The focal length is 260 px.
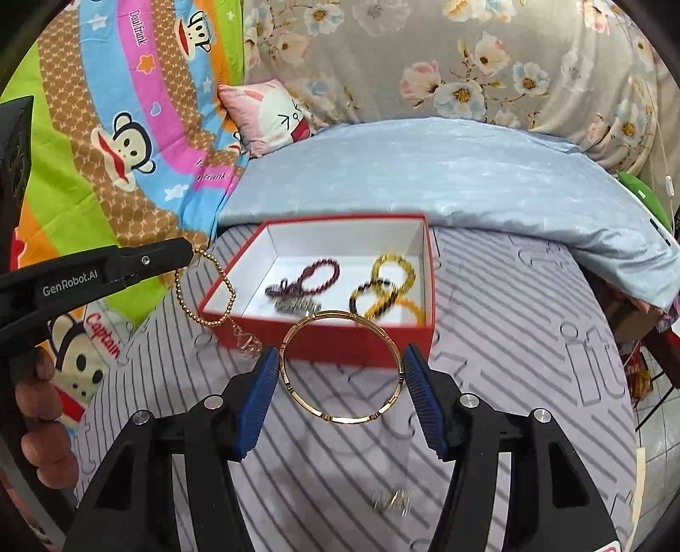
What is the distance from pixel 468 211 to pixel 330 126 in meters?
0.930

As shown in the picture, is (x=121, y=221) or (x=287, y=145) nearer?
(x=121, y=221)

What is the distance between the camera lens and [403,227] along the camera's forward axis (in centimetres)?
32.9

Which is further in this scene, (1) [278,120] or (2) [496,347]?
(1) [278,120]

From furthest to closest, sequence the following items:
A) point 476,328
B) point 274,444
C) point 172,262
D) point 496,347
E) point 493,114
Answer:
1. point 493,114
2. point 476,328
3. point 496,347
4. point 274,444
5. point 172,262

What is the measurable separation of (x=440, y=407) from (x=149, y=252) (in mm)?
147

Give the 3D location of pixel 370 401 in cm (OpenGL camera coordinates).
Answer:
(2.5, -10.1, -21.4)

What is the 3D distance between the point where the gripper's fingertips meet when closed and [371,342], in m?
0.081

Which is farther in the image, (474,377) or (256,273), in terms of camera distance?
(256,273)

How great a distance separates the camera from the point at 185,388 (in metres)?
0.243

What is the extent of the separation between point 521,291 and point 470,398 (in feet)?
0.876

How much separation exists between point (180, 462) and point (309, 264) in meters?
0.306

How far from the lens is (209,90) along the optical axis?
617mm

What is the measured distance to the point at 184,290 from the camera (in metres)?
0.378

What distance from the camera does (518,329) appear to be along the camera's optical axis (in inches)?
9.20

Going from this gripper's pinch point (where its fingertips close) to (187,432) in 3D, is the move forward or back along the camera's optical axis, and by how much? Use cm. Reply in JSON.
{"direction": "back", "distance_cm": 7.0}

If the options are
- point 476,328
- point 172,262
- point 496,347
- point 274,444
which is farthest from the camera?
point 476,328

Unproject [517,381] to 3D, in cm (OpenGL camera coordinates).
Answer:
(16.3, -8.8, -19.3)

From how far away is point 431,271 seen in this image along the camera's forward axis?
0.229 meters

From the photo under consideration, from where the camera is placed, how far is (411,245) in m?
0.343

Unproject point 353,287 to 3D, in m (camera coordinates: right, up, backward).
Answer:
(0.015, -0.002, -0.325)

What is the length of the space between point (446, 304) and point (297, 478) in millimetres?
233

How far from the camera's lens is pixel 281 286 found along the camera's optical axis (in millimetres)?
331

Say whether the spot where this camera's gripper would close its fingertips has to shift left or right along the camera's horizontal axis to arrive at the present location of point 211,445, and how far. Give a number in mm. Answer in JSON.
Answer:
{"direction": "left", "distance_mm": 37}

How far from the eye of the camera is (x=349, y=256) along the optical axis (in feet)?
1.229

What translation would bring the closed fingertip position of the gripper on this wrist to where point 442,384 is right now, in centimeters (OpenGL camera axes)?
(3.6, 0.1, 4.3)

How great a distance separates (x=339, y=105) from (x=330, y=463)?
47.67 inches
